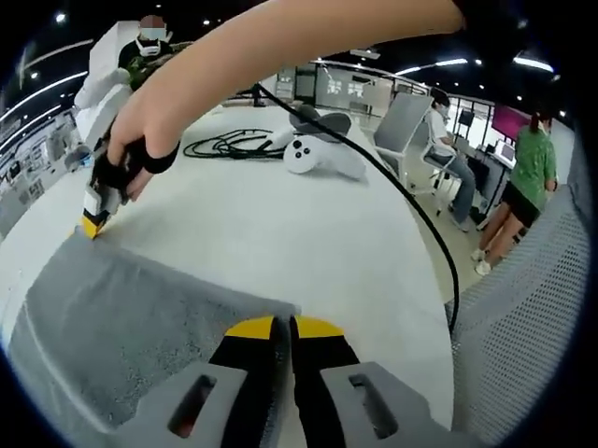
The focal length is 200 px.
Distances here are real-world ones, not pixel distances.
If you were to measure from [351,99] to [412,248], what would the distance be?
20.116 feet

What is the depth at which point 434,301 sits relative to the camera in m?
0.135

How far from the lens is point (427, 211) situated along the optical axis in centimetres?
186.2

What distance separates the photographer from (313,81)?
465.5 centimetres

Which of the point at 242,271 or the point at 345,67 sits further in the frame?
the point at 345,67

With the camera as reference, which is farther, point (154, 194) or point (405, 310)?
point (154, 194)

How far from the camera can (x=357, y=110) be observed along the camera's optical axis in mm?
4891

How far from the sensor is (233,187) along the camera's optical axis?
10.38 inches

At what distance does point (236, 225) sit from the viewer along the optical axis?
0.199 meters

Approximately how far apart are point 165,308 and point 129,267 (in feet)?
0.226

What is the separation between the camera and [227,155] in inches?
13.80

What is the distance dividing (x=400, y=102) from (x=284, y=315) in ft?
4.466

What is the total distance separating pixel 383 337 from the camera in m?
0.114

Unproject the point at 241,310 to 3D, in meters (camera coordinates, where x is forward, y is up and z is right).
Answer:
(0.127, -0.058, -0.036)

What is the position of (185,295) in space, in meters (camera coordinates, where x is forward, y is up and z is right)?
(0.129, -0.052, -0.082)

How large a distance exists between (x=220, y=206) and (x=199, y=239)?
5.8 cm

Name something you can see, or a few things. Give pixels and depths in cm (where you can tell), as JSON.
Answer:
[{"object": "black cord", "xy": [414, 204]}, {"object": "white table", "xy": [308, 233], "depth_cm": 19.6}, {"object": "grey towel", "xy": [121, 327]}]

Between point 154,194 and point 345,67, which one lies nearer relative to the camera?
point 154,194
